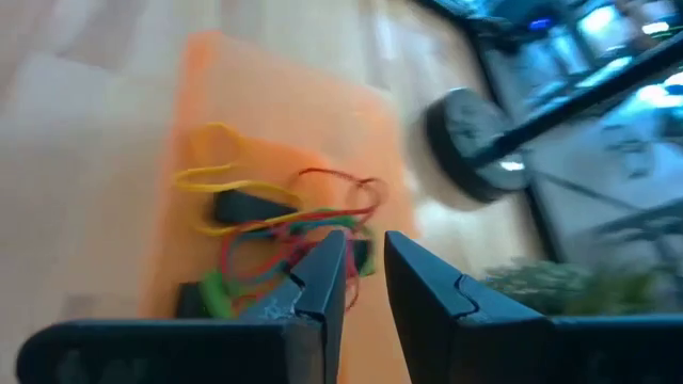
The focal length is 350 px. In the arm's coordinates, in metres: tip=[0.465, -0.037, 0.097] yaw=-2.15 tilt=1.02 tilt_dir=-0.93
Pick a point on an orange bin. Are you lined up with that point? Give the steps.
Orange bin: at (316, 122)
Going straight down, the gripper lands at: (263, 317)
Error right in the picture ≈ 0.023 m
Error up in the picture ≈ 0.153 m
Picture right, in the arm's axes = (cos(yaw), sin(yaw)) = (cos(-2.15), sin(-2.15)) = (-0.547, -0.837)
Picture up, in the arm's axes = (-sin(yaw), cos(yaw)) = (0.837, -0.547)
Move = error right × picture right + error up × picture up = 0.023 × (-0.547, -0.837) + 0.153 × (0.837, -0.547) = (0.115, -0.103) m
Target = tip + move = (0.465, -0.037) + (0.115, -0.103) = (0.580, -0.140) m
Distance to move = √(0.115² + (-0.103)²) = 0.154 m
Lined up (within 0.02 m)? 0.154 ≥ 0.02, so no
